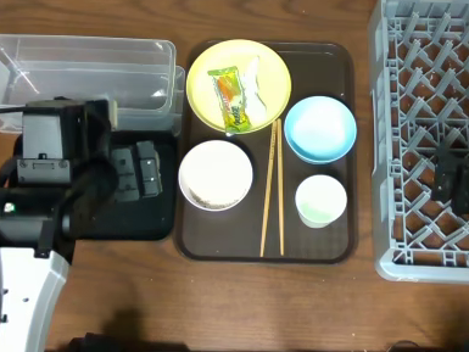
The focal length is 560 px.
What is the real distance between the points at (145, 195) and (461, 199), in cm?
38.5
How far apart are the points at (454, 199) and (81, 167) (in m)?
0.442
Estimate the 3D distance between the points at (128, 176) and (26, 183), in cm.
13.8
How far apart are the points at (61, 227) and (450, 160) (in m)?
0.453
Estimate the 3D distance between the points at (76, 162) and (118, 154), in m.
0.093
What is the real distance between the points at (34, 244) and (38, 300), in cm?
4.6
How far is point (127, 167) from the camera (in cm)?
65.0
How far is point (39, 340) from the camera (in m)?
0.468
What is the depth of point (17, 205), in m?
0.487
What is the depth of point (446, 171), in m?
0.683
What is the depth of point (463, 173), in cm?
66.1
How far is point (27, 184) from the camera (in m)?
0.535
